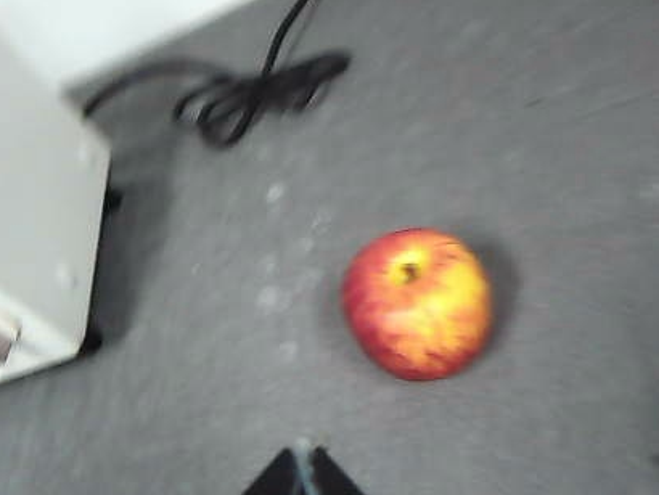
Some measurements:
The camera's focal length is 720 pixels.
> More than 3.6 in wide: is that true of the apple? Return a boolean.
false
